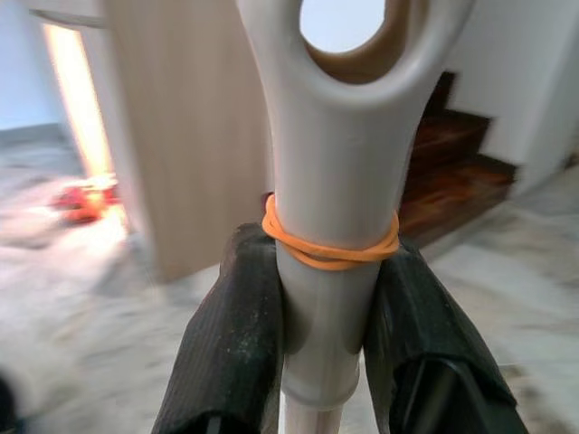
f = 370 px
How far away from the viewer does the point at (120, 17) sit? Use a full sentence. The estimated depth of the point at (120, 17) from the camera is 0.869 meters.
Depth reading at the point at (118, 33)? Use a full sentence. Judging by eye, the point at (118, 33) is 0.876 meters from the camera.
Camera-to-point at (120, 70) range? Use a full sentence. The distance between the camera and the point at (120, 70) comes out to 0.902 meters.
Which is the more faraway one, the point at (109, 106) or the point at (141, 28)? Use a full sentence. Of the point at (109, 106) and the point at (141, 28), the more remote from the camera is the point at (109, 106).
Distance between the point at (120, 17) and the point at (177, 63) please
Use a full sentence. In the real scene, the point at (120, 17) and the point at (177, 63) are separated by 0.158 meters, point to point.
